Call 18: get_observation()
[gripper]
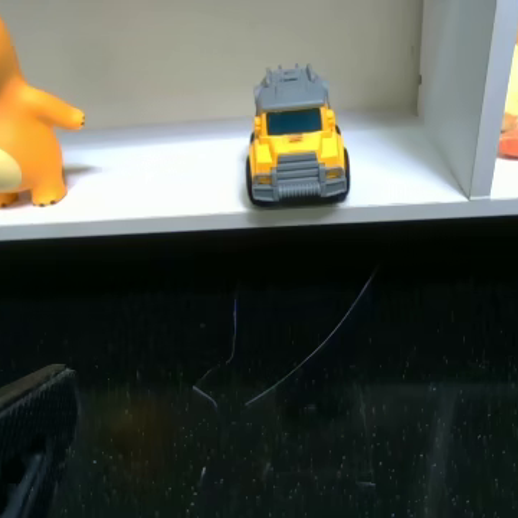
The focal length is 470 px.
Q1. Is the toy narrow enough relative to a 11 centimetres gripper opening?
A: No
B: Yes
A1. B

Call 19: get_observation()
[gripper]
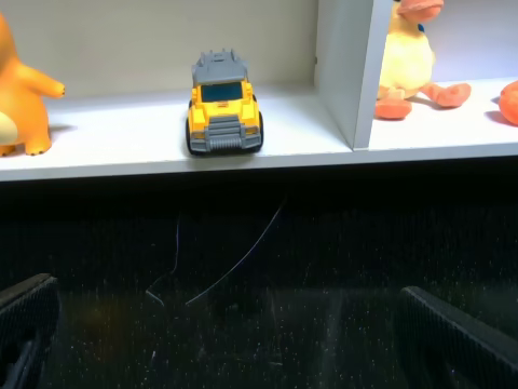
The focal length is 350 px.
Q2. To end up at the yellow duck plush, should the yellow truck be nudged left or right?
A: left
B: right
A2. B

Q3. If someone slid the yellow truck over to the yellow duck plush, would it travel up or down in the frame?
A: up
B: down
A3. A

